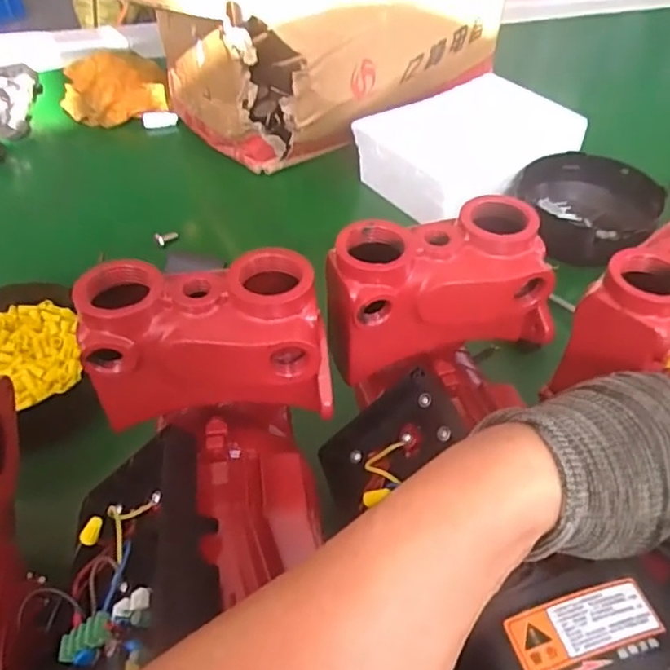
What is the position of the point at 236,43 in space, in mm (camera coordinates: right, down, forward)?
(-96, -286, 595)

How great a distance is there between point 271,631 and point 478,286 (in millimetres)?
200

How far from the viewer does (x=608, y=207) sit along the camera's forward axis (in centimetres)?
67.0

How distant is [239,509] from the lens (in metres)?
0.316

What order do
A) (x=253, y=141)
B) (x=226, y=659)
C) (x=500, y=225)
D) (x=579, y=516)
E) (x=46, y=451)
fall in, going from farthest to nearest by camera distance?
(x=253, y=141) → (x=46, y=451) → (x=500, y=225) → (x=579, y=516) → (x=226, y=659)

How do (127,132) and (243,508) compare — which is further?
(127,132)

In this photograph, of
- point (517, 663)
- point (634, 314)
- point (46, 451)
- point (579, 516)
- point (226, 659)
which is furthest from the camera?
point (46, 451)

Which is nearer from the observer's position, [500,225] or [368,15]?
[500,225]

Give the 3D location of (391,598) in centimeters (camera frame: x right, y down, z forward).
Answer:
(1.9, 8.8, 20.2)

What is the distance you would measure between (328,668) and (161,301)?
174 mm

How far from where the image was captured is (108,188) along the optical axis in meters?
0.785

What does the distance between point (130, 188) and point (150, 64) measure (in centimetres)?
16.5

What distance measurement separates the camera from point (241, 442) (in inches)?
13.86

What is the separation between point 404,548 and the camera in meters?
0.209

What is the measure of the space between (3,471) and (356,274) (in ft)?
0.670

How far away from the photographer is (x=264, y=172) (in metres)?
0.720

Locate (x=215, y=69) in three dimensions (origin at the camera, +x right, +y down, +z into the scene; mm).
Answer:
(-127, -283, 648)

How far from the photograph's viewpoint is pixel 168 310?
28.9 cm

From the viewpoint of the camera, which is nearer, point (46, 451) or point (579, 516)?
point (579, 516)

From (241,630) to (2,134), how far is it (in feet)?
2.378

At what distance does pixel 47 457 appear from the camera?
44.1 cm

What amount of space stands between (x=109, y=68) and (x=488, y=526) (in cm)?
76.3

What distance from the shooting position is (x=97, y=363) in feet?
0.941
